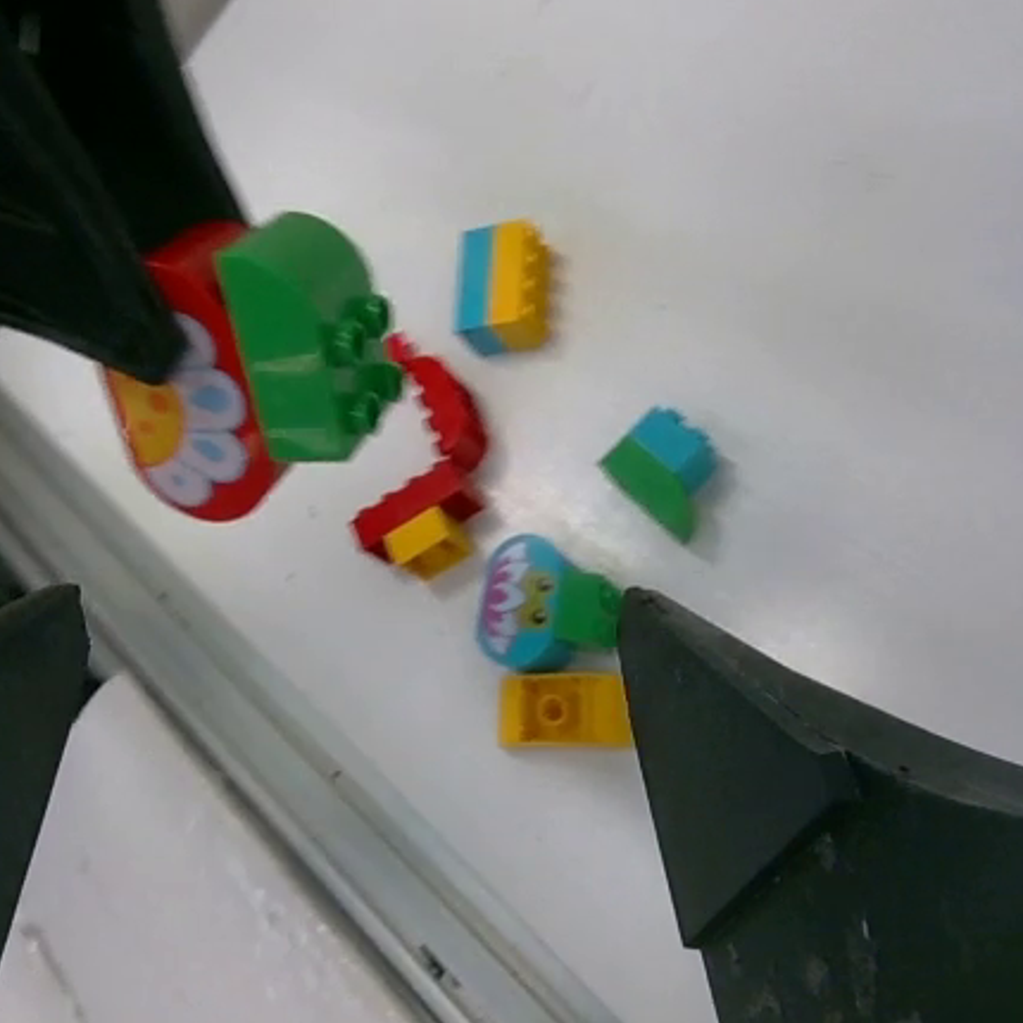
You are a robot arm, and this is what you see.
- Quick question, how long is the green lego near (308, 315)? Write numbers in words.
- Five centimetres
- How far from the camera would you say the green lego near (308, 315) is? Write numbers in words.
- Eighteen centimetres
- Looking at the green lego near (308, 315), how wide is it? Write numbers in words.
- Three centimetres
